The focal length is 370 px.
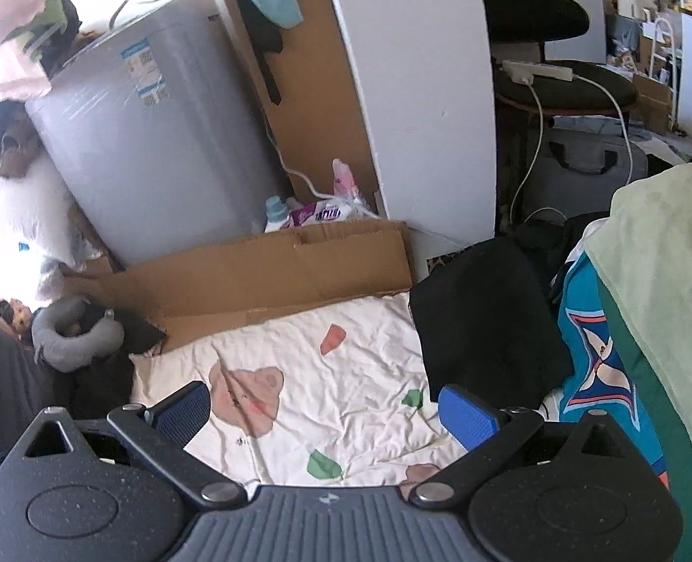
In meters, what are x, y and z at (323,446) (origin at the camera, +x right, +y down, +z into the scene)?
(-0.041, 0.307, 0.628)

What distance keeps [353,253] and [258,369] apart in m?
0.333

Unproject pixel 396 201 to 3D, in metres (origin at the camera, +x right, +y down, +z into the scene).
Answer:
(0.101, -0.159, 0.712)

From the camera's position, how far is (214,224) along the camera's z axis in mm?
834

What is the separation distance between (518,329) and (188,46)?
877 mm

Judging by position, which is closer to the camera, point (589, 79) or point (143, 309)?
point (589, 79)

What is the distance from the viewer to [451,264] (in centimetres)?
72.9

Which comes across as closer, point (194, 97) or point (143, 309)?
point (194, 97)

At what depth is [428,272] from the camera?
2.702 feet

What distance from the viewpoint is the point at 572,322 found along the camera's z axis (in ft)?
1.647

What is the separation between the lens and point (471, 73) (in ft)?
1.723

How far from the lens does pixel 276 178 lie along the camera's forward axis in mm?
1018

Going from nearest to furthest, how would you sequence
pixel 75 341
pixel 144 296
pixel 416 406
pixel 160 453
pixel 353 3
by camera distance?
pixel 160 453 < pixel 353 3 < pixel 416 406 < pixel 75 341 < pixel 144 296

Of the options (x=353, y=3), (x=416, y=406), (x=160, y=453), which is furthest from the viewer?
(x=416, y=406)

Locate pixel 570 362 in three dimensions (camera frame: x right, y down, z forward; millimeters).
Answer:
(399, 138, 545)

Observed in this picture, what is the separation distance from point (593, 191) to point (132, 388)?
4.172ft

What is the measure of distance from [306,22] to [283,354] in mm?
790

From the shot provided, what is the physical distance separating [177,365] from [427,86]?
2.776 feet

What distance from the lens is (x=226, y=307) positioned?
0.967 m

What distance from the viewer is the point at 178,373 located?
825 millimetres

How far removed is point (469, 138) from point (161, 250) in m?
0.784

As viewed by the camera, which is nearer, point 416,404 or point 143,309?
point 416,404

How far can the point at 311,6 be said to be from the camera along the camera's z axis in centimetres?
67.5
